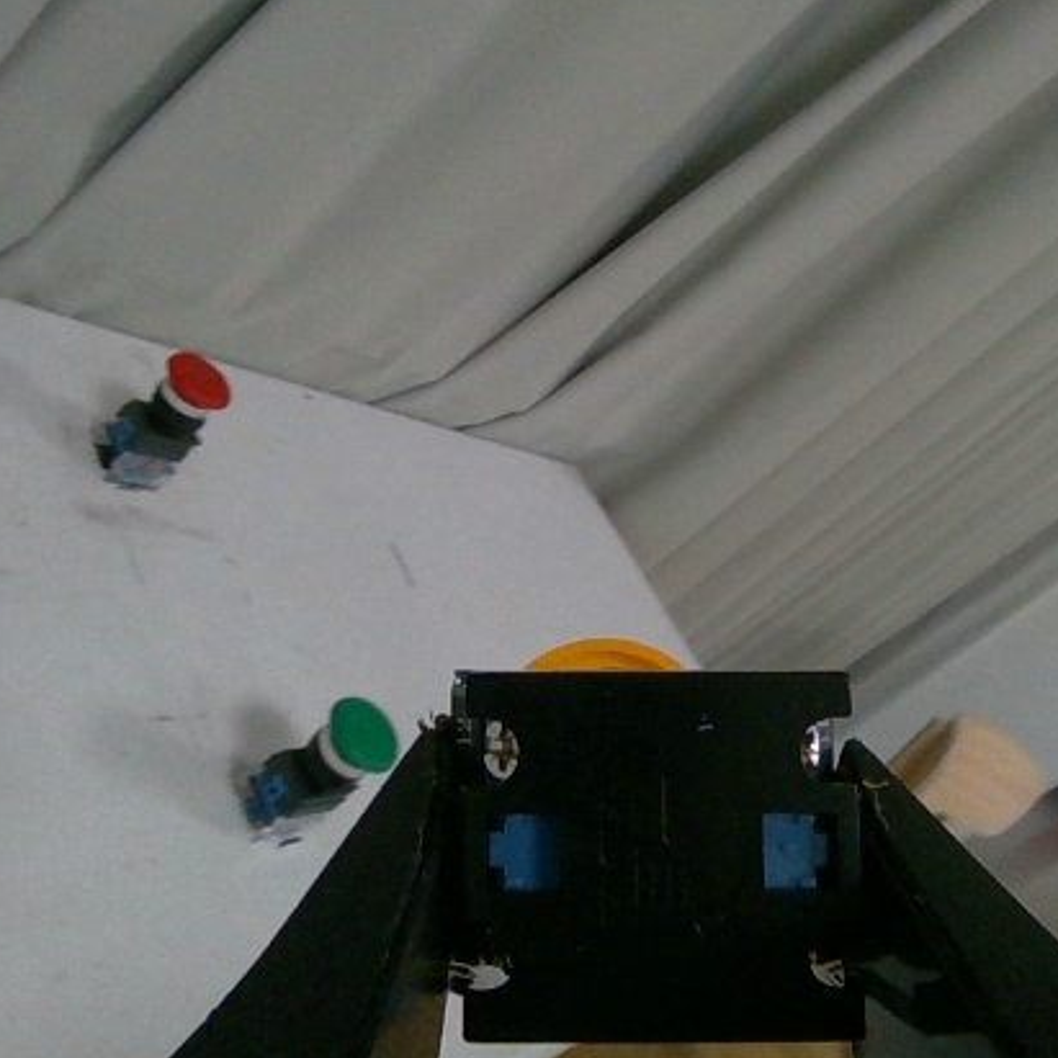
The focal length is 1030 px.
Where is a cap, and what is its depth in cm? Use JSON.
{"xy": [361, 729], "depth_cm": 45.3}
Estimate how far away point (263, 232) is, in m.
0.591
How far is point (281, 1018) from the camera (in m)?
0.064
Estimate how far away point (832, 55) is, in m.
0.677
